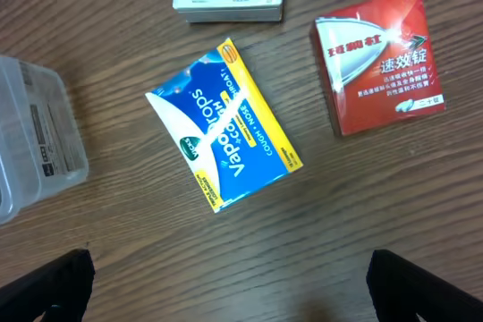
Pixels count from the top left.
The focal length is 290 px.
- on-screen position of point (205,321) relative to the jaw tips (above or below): below
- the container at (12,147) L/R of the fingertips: left
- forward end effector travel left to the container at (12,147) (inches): 4.1
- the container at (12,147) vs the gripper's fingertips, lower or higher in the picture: higher
